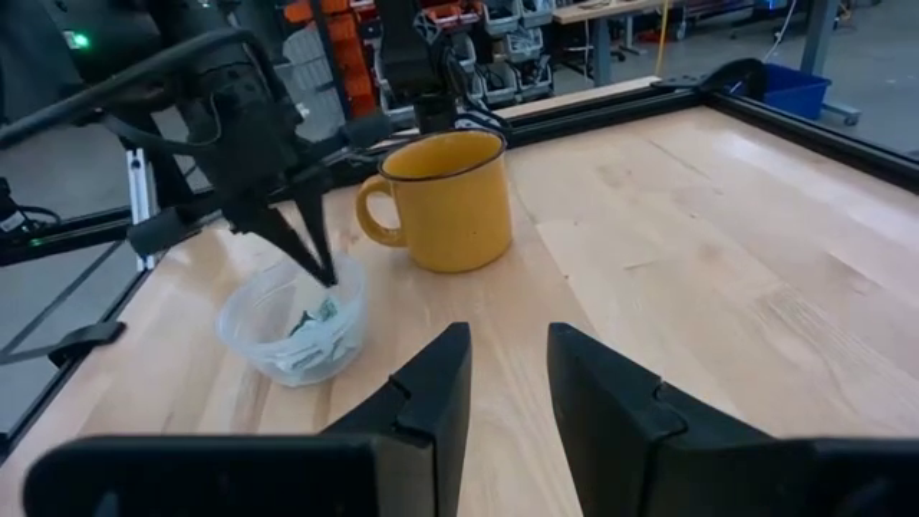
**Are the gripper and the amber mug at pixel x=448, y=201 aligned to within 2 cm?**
No

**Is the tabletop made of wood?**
Yes, the tabletop looks like light wood.

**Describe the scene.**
A light wooden table with a black frame holds a yellow mug and a clear plastic bowl with small items inside. A second dark robot arm reaches into the bowl from the left, while black gripper fingers show in the foreground. Behind the table are shelves with orange and grey bins and a blue container in a workshop-like space.

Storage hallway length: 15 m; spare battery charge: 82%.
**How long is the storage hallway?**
15 m

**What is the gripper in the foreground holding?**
The foreground gripper is open and holding nothing.

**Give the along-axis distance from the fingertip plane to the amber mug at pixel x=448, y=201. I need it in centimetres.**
Approx. 26.1 cm

